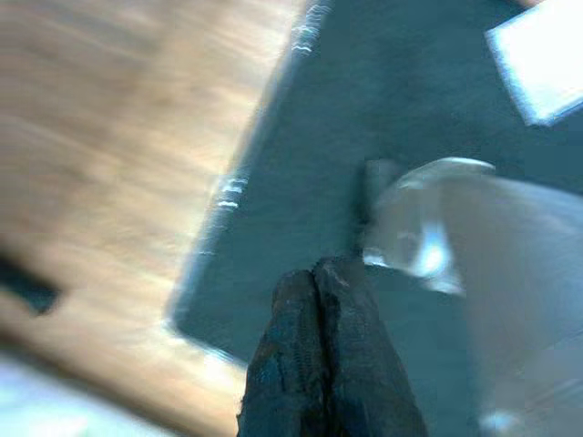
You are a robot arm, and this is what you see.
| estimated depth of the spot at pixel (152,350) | 725 mm |
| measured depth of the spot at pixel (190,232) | 707 mm |
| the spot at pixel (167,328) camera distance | 721 mm |
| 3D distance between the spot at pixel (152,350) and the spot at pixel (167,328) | 54 mm |
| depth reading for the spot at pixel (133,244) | 722 mm |
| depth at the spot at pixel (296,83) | 703 mm |
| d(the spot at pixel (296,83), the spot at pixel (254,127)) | 116 mm |
